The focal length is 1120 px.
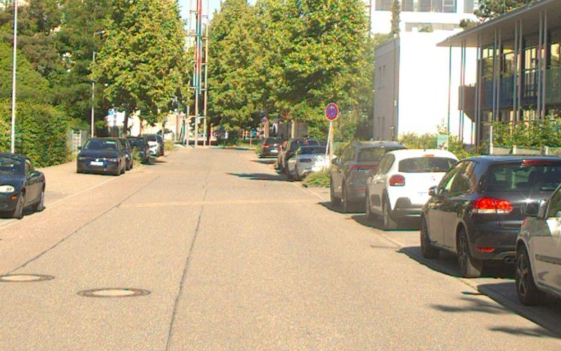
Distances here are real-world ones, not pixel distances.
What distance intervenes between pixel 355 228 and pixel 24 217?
6.79 metres

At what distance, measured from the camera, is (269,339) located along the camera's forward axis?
9076mm

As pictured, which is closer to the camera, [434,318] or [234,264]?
[434,318]

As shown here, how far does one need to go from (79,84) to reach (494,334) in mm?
60644

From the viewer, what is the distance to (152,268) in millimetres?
14065

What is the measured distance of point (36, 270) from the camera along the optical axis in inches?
542

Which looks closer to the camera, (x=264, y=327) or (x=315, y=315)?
(x=264, y=327)

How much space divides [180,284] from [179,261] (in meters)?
2.64

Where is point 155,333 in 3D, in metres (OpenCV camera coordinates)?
(-1.04, 1.25, 9.32)

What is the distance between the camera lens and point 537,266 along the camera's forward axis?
37.2 ft

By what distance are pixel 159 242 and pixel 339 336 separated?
346 inches

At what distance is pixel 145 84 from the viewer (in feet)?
180

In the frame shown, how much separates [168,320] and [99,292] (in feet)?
6.55

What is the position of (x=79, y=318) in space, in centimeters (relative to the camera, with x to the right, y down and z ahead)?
(-181, 122, 1000)

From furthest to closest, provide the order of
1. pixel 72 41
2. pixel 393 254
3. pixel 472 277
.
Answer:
pixel 72 41, pixel 393 254, pixel 472 277

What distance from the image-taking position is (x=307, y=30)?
1605 inches

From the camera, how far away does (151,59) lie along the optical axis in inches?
2183

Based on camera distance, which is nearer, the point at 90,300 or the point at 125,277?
the point at 90,300

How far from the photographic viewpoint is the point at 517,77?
2011 inches

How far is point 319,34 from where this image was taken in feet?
136

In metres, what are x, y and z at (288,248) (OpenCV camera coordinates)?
(0.12, 1.09, 17.38)

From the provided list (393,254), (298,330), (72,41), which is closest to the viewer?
(298,330)

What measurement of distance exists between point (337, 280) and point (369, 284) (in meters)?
0.47
